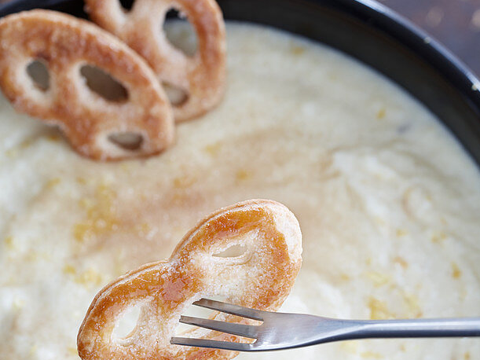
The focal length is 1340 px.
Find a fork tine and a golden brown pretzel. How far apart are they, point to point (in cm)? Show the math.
Fork tine: pixel (210, 343), depth: about 33.4 cm
Golden brown pretzel: pixel (190, 284), depth: about 33.1 cm
Difference in the image plane: about 1.5 cm
Depth difference = 33.4 - 33.1 = 0.3 cm
Distance = sqrt(difference in the image plane^2 + depth difference^2) = sqrt(1.5^2 + 0.3^2) = 1.5 cm
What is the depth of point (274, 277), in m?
0.336
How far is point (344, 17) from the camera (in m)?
0.422
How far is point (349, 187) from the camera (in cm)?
41.6
